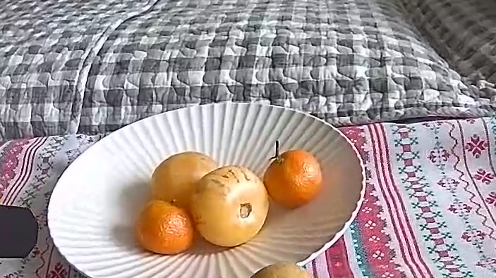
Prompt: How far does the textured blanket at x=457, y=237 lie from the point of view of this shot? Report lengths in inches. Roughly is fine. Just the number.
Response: 13

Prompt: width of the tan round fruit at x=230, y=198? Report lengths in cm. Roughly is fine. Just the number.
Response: 5

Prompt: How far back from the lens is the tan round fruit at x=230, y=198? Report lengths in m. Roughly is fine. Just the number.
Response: 0.32

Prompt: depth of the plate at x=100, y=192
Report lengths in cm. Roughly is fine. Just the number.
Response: 37

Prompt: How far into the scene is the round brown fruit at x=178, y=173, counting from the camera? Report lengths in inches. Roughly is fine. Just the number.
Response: 14

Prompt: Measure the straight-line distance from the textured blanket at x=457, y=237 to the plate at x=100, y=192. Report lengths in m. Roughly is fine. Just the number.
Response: 0.25

